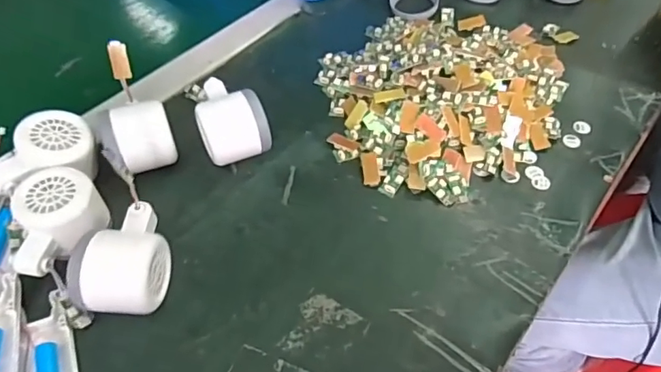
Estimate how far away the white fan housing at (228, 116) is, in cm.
48.1
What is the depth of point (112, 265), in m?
0.362
